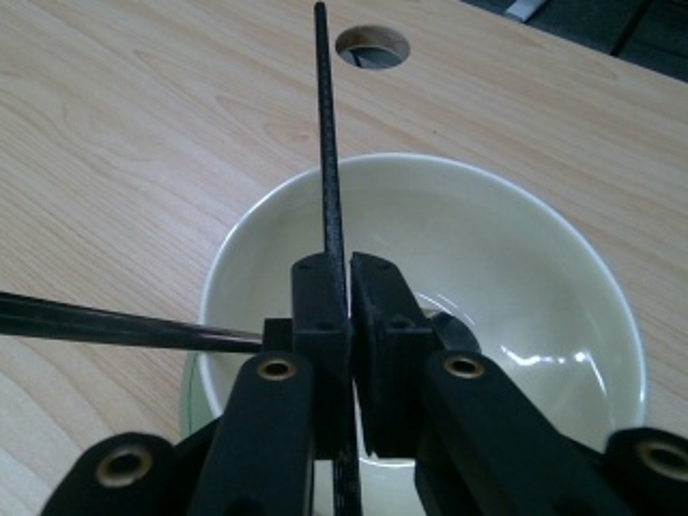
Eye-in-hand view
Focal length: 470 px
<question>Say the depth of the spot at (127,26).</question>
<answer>The depth of the spot at (127,26) is 12.2 inches.</answer>
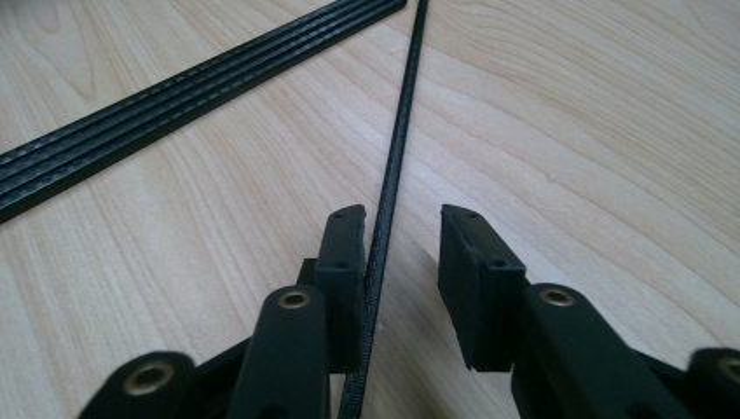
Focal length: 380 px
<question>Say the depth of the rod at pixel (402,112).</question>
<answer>The depth of the rod at pixel (402,112) is 5.5 inches.</answer>
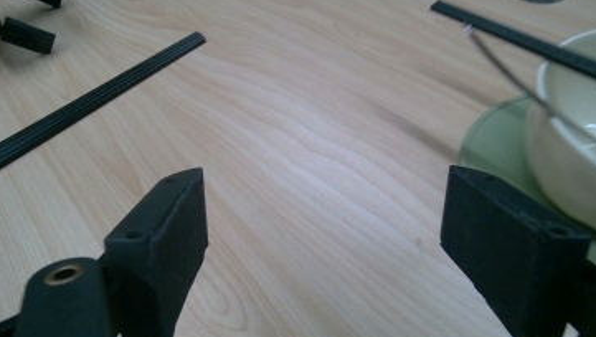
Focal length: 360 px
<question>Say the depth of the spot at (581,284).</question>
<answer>The depth of the spot at (581,284) is 2.6 inches.</answer>
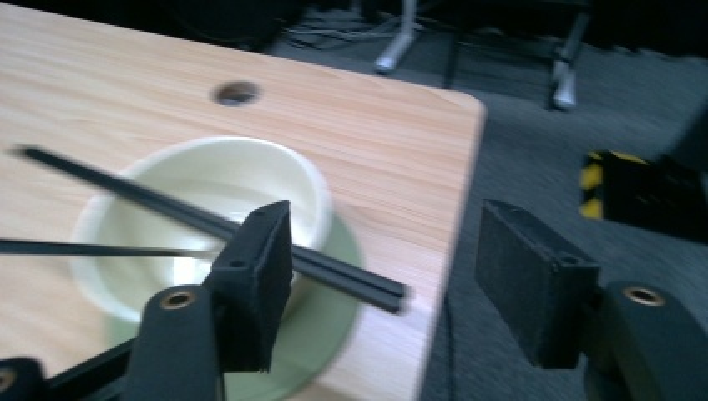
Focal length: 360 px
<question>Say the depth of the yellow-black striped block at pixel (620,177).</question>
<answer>The depth of the yellow-black striped block at pixel (620,177) is 47.5 inches.</answer>
